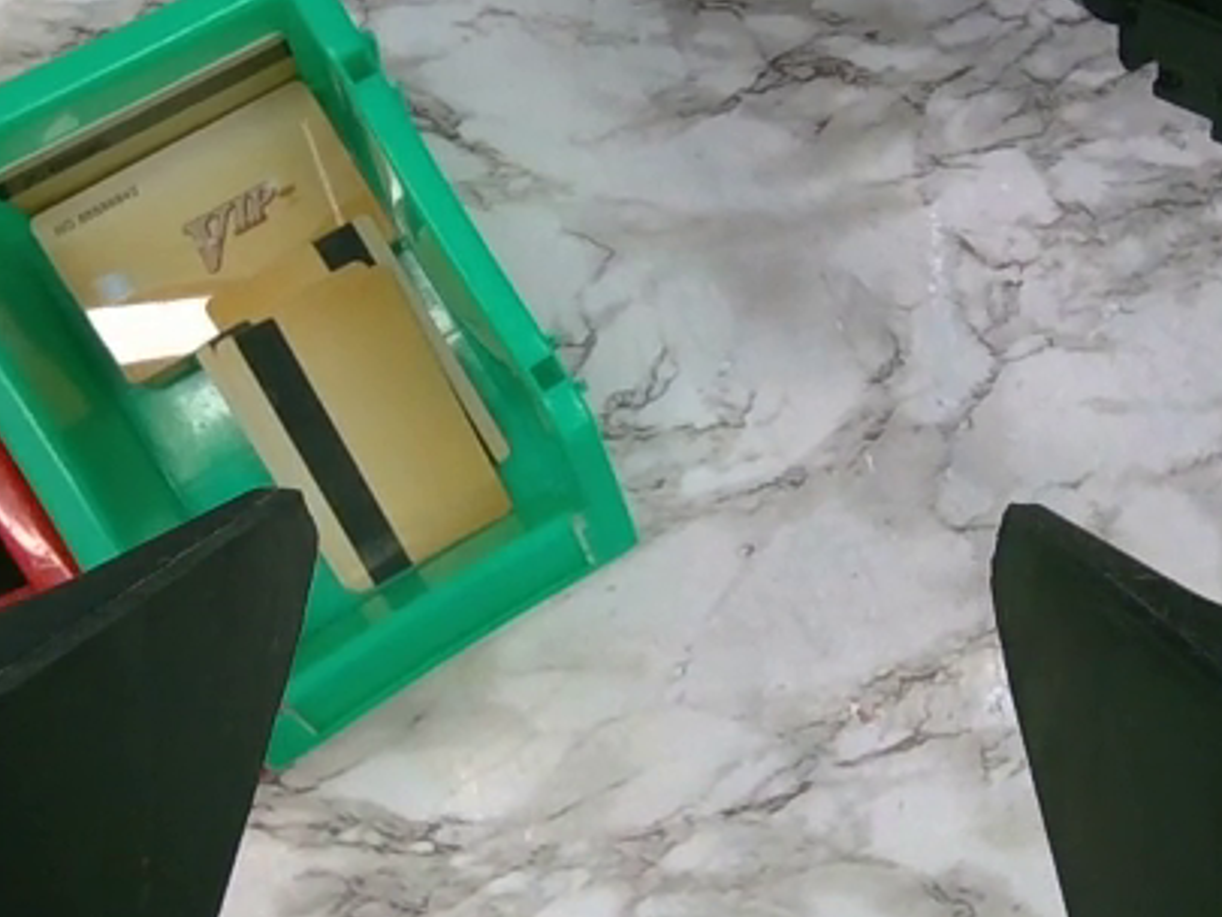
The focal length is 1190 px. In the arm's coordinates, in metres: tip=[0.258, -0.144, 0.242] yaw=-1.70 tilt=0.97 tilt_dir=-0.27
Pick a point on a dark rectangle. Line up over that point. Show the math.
Dark rectangle: at (276, 369)
Where the gripper would land: (534, 506)
Error right in the picture ≈ -0.074 m
Error up in the picture ≈ 0.040 m
Picture right, in the arm's axes = (cos(yaw), sin(yaw)) = (cos(-1.70), sin(-1.70)) = (-0.129, -0.992)
Picture up, in the arm's axes = (-sin(yaw), cos(yaw)) = (0.992, -0.129)
Move = error right · picture right + error up · picture up = -0.074 · (-0.129, -0.992) + 0.040 · (0.992, -0.129) = (0.049, 0.068) m
New position = tip + move = (0.258, -0.144) + (0.049, 0.068) = (0.307, -0.076) m
Length of the move = √(0.049² + 0.068²) = 0.084 m
Lined up to begin with (within 0.02 m)? 0.084 ≥ 0.02, so no
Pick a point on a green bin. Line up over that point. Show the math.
Green bin: at (122, 460)
Where the gripper would land: (534, 506)
Error right in the picture ≈ -0.111 m
Error up in the picture ≈ 0.014 m
Picture right, in the arm's axes = (cos(yaw), sin(yaw)) = (cos(-1.70), sin(-1.70)) = (-0.129, -0.992)
Picture up, in the arm's axes = (-sin(yaw), cos(yaw)) = (0.992, -0.129)
Move = error right · picture right + error up · picture up = -0.111 · (-0.129, -0.992) + 0.014 · (0.992, -0.129) = (0.028, 0.108) m
New position = tip + move = (0.258, -0.144) + (0.028, 0.108) = (0.286, -0.036) m
Length of the move = √(0.028² + 0.108²) = 0.112 m
Lined up to begin with (within 0.02 m)? 0.112 ≥ 0.02, so no
